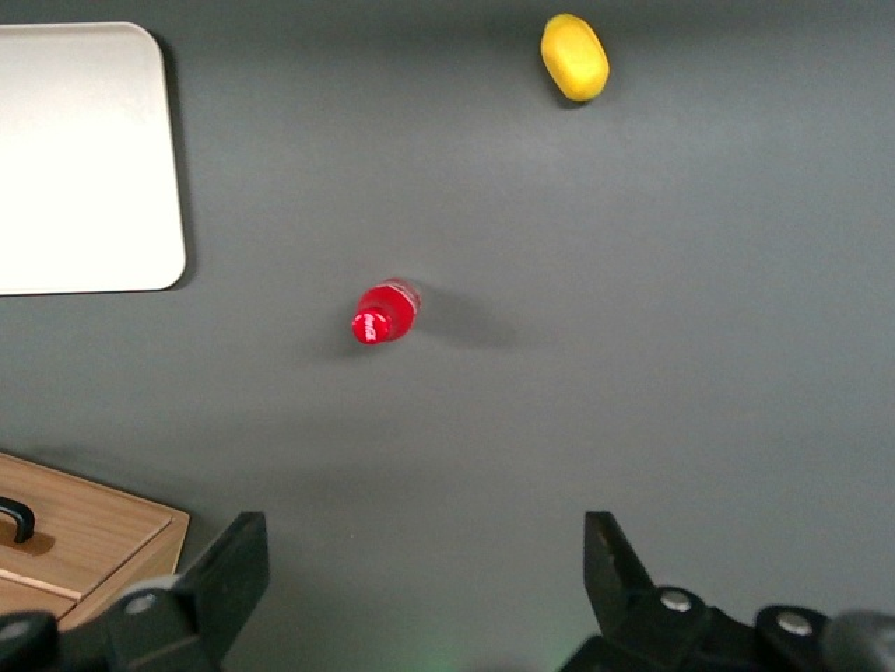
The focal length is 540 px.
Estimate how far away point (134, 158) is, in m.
0.567
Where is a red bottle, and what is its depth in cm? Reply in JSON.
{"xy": [386, 311], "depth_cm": 42.6}
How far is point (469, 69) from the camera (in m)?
0.553
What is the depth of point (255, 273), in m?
0.590
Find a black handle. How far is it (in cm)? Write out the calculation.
Location: (23, 517)
Edges: (9, 499), (29, 538)
Apparent size = √((29 - 9)² + (538 - 499)²) = 44 px
Physical size ≈ 4.0 cm
Depth = focal length · physical size / apparent size = 540 · 4.0 / 44 = 49.1 cm
